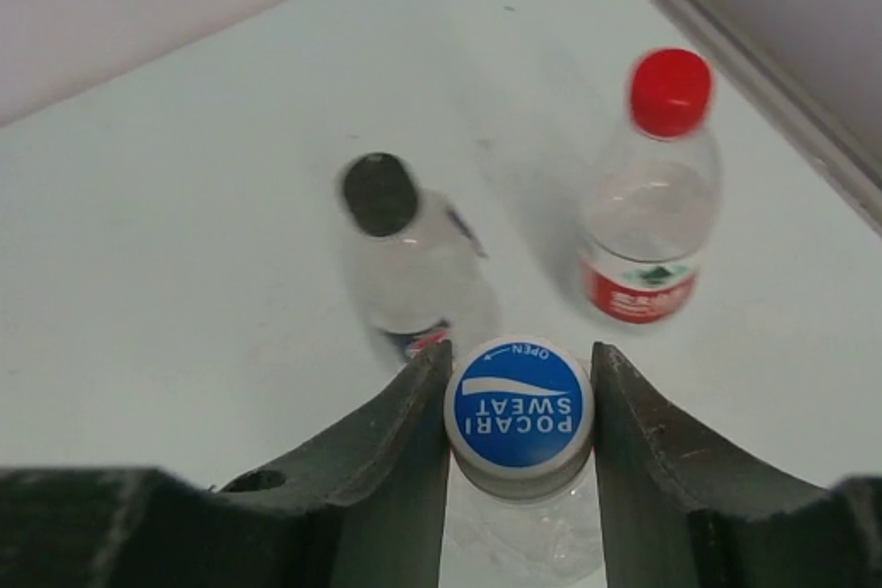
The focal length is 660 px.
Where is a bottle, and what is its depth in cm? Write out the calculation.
Location: (650, 200)
Opposite edges: (596, 168), (717, 205)
Size in pixels = √((717 − 596)² + (205 − 168)²) = 127 px
Real size ≈ 5.7 cm
Depth = focal length × real size / size in pixels = 660 × 5.7 / 127 = 29.6 cm
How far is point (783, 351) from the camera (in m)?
0.372
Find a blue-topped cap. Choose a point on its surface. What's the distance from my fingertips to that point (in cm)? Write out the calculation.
Where the fingertips would meet: at (515, 351), depth ≈ 14.9 cm
Blue-topped cap: at (517, 396), depth ≈ 12.4 cm
Forward = object depth − fingertip depth = 12.4 − 14.9 = -2.5 cm
Right of the fingertips ≈ 0.1 cm
Down from the fingertips ≈ 0.6 cm
Total distance = √(forward² + right² + down²) = √((-2.5)² + 0.1² + 0.6²) = 2.6 cm
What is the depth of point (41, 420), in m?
0.412
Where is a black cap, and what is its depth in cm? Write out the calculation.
Location: (377, 186)
Opposite edges: (361, 157), (398, 230)
Size in pixels = √((398 − 361)² + (230 − 157)²) = 82 px
Real size ≈ 3.3 cm
Depth = focal length × real size / size in pixels = 660 × 3.3 / 82 = 26.6 cm
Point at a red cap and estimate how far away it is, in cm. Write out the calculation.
Location: (674, 80)
Opposite edges: (671, 50), (671, 137)
Size in pixels = 137 − 50 = 87 px
Real size ≈ 3.3 cm
Depth = focal length × real size / size in pixels = 660 × 3.3 / 87 = 25.0 cm
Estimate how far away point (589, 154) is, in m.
0.461
